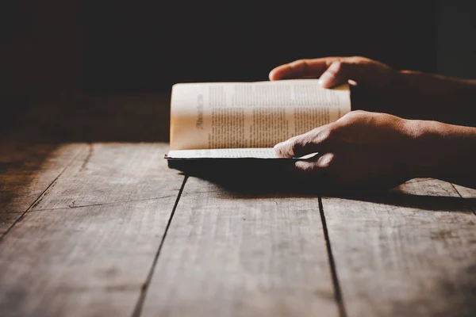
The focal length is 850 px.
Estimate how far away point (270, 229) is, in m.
0.791
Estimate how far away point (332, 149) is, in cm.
87.7
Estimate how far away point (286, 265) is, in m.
0.718
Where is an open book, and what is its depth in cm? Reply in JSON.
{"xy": [248, 116], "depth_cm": 95.8}
